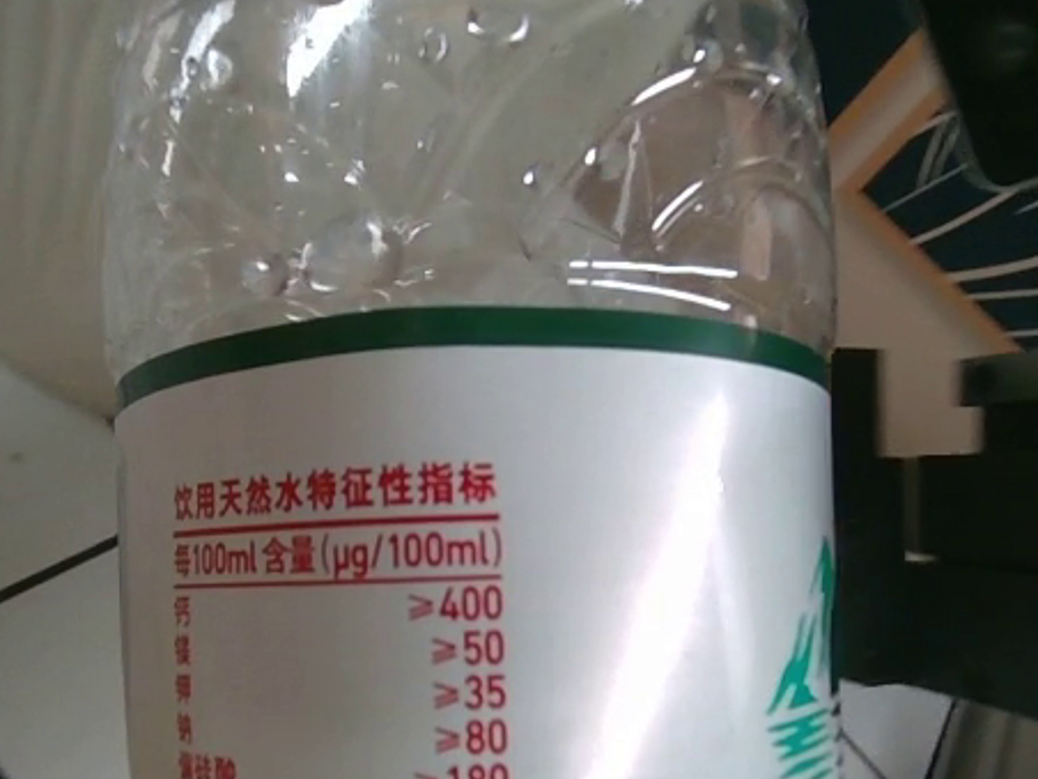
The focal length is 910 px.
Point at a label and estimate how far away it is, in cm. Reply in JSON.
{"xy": [485, 727], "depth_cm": 5.1}
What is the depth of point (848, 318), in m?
0.608
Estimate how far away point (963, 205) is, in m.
0.547
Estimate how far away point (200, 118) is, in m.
0.071
